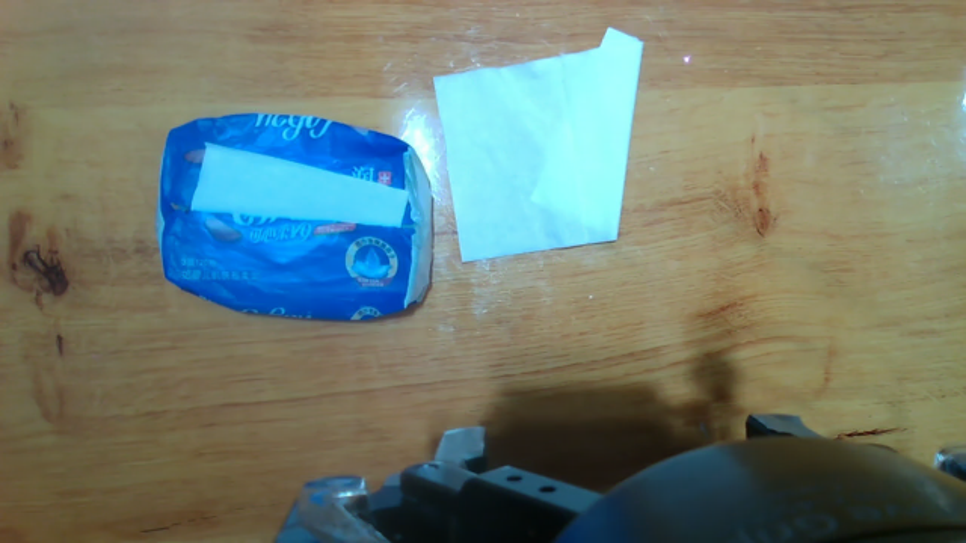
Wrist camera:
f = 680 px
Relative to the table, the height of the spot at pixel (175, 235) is 4.6 centimetres.
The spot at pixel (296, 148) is 3.4 centimetres above the table.
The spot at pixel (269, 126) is 3.1 centimetres above the table.
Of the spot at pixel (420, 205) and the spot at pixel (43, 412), the spot at pixel (43, 412) is lower.
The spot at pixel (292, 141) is 3.3 centimetres above the table.
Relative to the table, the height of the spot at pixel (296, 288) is 3.3 centimetres.
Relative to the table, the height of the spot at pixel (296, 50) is 0.0 centimetres.
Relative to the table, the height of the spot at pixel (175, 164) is 4.6 centimetres.
